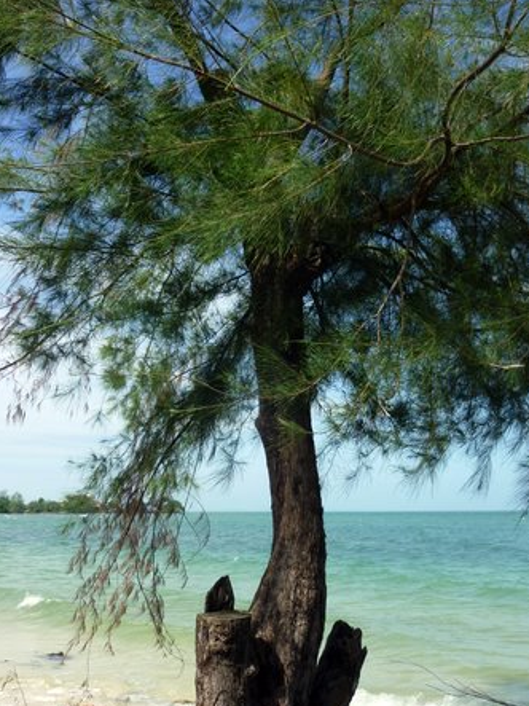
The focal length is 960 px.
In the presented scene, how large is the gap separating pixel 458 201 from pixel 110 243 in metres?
1.07

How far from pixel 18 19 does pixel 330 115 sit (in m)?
0.86

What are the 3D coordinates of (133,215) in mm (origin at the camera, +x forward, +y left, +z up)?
(2890, 394, 411)

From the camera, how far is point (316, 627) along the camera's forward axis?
279 centimetres

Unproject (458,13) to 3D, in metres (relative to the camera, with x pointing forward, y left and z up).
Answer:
(2.28, -0.46, 0.80)

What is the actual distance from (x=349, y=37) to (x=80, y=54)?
83cm

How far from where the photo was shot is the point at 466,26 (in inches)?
89.1

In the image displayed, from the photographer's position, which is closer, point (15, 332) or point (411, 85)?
point (411, 85)

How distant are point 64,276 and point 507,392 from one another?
1491 mm

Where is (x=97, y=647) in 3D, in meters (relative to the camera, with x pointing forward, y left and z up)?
(7.29, 1.26, -2.24)

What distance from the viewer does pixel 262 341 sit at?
9.76 ft

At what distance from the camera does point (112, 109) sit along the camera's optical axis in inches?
115

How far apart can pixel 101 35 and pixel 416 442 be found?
138 centimetres

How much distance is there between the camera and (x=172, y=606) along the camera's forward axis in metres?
9.63

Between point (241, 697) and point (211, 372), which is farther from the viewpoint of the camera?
point (211, 372)

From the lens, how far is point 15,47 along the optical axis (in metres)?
2.91

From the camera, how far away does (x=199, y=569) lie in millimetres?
15430

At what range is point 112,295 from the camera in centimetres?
293

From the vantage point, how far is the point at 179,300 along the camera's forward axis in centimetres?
311

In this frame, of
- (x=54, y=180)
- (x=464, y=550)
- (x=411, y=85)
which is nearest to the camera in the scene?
(x=411, y=85)

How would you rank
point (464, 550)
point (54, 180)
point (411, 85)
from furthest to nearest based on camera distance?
point (464, 550) > point (54, 180) > point (411, 85)

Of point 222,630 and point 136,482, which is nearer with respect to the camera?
point 222,630

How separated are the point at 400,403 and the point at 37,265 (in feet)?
4.04
